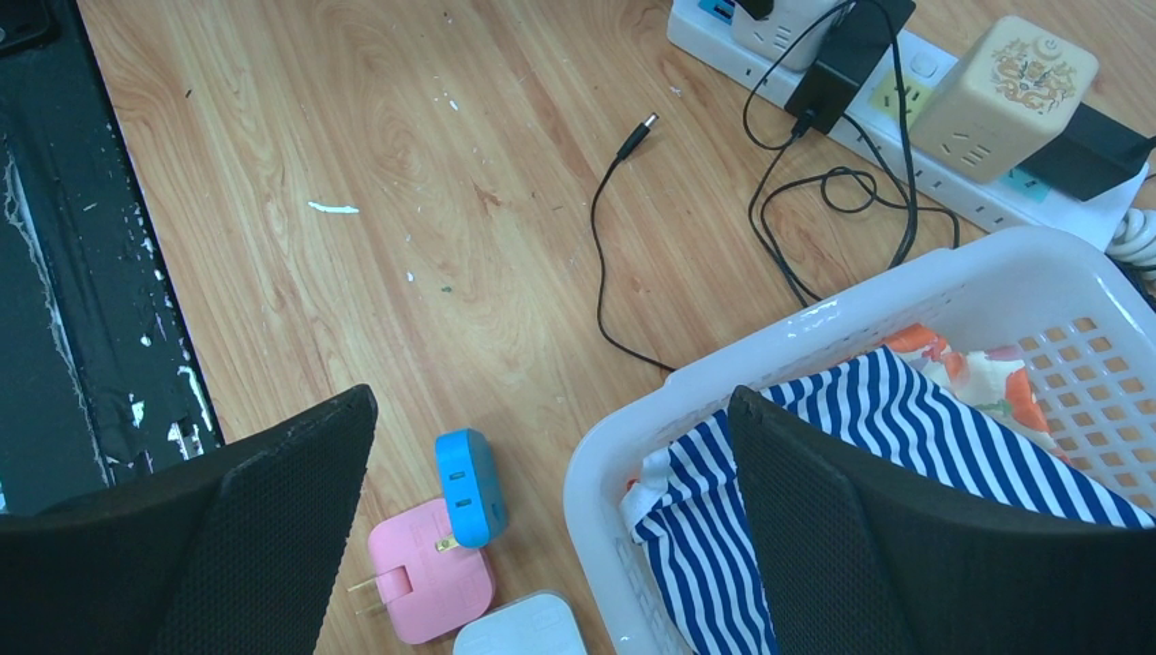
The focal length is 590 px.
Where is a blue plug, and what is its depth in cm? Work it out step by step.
Pixel: (468, 471)
Edges: (458, 430), (484, 544)
Apparent size = sqrt((484 - 458)^2 + (544 - 430)^2) = 117 px
Physical size ≈ 5.4 cm
Depth = focal length * physical size / apparent size = 590 * 5.4 / 117 = 27.2 cm
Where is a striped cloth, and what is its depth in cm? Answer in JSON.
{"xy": [869, 401], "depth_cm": 27.6}
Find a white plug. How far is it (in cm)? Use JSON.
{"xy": [768, 34], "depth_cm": 36.3}
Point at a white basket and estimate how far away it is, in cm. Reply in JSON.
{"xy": [1025, 289], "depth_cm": 27.3}
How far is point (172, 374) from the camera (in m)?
0.353
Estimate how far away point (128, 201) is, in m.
0.383
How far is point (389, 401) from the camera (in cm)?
34.7
